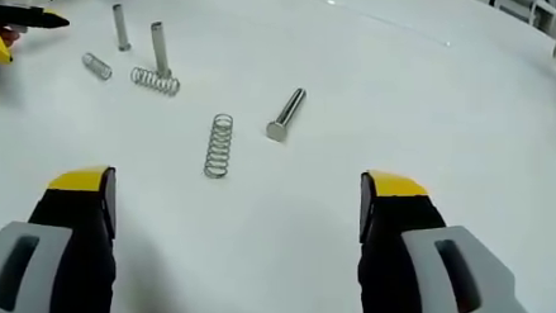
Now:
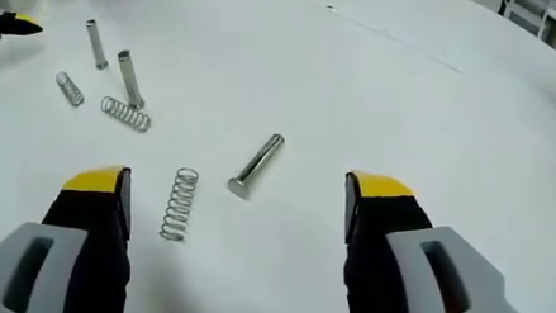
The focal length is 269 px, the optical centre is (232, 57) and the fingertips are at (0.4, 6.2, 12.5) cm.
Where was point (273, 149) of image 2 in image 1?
[298, 100]
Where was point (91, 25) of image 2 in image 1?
[117, 9]
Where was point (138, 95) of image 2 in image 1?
[166, 66]
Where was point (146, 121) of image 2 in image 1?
[175, 85]
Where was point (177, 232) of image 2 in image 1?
[219, 171]
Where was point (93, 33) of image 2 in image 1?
[118, 17]
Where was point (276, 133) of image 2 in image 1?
[299, 88]
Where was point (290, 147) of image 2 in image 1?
[311, 102]
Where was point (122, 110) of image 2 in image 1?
[151, 78]
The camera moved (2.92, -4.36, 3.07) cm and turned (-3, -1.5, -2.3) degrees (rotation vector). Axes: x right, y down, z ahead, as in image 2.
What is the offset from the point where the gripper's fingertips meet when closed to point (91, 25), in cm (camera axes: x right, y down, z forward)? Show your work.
Match in image 1: (117, 9)
Lens distortion: too large to triangulate
Depth by eye ≈ 26.1 cm
Right of the camera ≈ -15.2 cm
Down from the camera ≈ -3.4 cm
Offset = (right, down, depth) - fingertips = (-15.2, -3.4, 26.1) - (0.4, 6.2, 12.5) = (-15.6, -9.6, 13.6) cm
Between the fingers? no
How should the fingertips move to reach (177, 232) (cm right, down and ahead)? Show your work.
Match in image 1: (219, 171)
Lens distortion: too large to triangulate
Depth by eye ≈ 14.5 cm
Right of the camera ≈ -3.5 cm
Down from the camera ≈ 11.3 cm
Offset = (right, down, depth) - fingertips = (-3.5, 11.3, 14.5) - (0.4, 6.2, 12.5) = (-3.9, 5.1, 2.0) cm
Between the fingers? no
